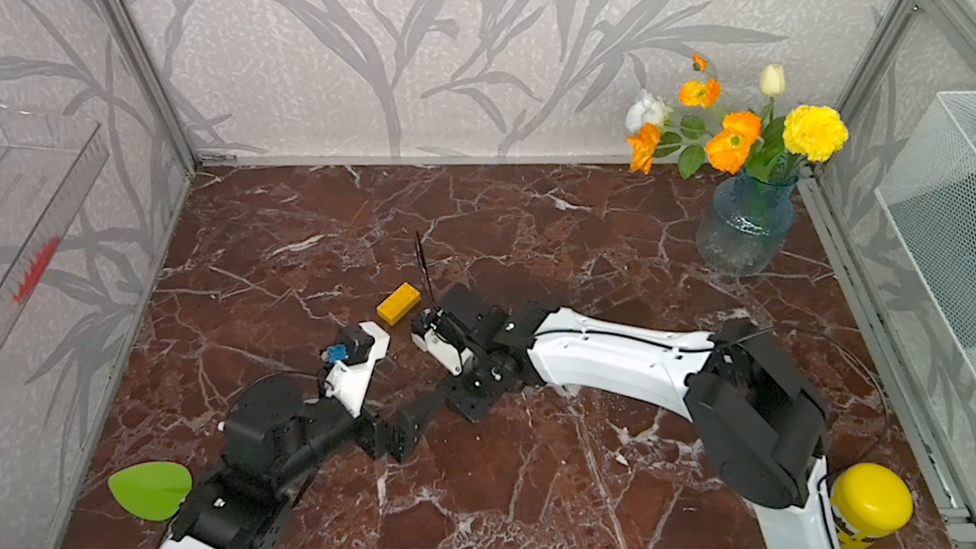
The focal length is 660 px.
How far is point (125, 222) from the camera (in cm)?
107.0
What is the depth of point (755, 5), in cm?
103.6
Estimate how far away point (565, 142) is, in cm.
124.9
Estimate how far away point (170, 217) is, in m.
1.210
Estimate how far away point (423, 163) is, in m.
1.249
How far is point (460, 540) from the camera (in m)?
0.818
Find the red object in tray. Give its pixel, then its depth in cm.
(30, 283), 67.4 cm
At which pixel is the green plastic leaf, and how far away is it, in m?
(135, 486), 0.850 m
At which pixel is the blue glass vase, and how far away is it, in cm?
(749, 223), 99.0 cm
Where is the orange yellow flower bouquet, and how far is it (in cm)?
(769, 144), 88.4 cm
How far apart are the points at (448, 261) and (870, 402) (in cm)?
65.0
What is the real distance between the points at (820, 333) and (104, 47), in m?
1.177
